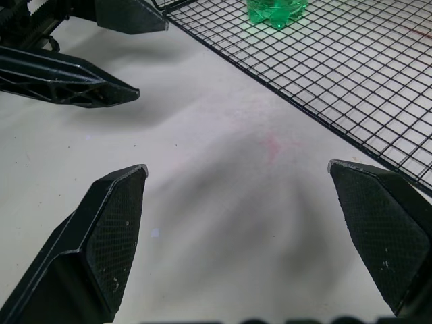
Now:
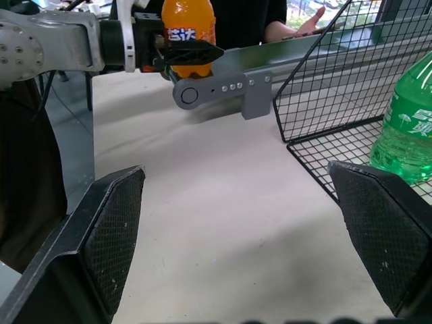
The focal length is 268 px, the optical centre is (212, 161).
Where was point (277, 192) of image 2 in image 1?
[156, 60]
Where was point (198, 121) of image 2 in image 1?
hidden
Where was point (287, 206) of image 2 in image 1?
[167, 70]
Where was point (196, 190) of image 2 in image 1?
hidden
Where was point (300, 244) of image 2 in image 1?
[181, 99]
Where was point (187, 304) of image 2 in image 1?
[60, 185]
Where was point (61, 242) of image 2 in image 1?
on the gripper
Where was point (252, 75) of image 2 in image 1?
out of view
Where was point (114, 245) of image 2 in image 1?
on the gripper
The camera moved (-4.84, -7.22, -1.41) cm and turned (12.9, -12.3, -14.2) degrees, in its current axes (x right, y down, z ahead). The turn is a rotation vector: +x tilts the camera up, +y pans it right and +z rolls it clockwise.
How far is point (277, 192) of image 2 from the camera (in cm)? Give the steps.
Match in image 1: (156, 60)
Lens distortion: small
With the camera's turn undone = (156, 60) rotated by (-12.9, 12.3, 14.2) degrees = (233, 122)
Parallax in y = 122 - 192 = -70 px
Pixels from centre = 122 - 161 = -39 px
Depth = (focal length * move down - pixels from centre * move ahead) / parallax = (268 * (-7.22) - (-39) * (-1.41)) / (-70) = (-1934.96 - 54.99) / (-70) = -1989.95 / (-70) = 28.4 cm
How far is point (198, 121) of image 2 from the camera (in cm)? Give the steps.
Match in image 1: hidden, so can't triangulate
Depth by eye ≈ 40.0 cm
